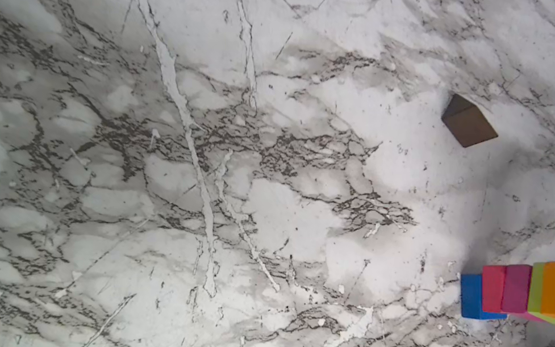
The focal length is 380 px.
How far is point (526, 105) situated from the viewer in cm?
35.2

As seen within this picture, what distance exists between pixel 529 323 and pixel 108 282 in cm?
32.2

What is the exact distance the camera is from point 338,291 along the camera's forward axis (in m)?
0.232

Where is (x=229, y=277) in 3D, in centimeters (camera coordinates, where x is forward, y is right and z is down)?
(20.2, -2.6, 5.5)

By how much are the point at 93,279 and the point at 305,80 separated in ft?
0.541

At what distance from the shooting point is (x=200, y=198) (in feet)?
0.671

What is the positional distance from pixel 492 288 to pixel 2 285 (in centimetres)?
28.9

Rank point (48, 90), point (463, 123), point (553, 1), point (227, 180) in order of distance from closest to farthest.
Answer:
1. point (48, 90)
2. point (227, 180)
3. point (463, 123)
4. point (553, 1)

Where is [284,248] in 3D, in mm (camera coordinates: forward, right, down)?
(221, 4, 43)

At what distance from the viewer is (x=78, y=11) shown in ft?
0.646

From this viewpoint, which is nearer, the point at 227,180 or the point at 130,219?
the point at 130,219

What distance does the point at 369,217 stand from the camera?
254 mm

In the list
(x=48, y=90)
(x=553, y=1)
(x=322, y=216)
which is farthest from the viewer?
(x=553, y=1)

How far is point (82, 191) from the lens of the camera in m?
0.179

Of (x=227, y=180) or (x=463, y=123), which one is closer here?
(x=227, y=180)

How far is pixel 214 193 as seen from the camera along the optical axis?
20.9 cm

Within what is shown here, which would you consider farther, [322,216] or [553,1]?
[553,1]

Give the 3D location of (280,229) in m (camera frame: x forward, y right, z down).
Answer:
(0.223, 0.002, 0.032)

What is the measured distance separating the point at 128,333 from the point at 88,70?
0.401 feet

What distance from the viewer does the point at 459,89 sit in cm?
31.7

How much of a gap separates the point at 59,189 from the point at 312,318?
15.2 cm

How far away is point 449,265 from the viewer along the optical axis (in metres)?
0.279

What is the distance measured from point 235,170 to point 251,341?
3.55 inches
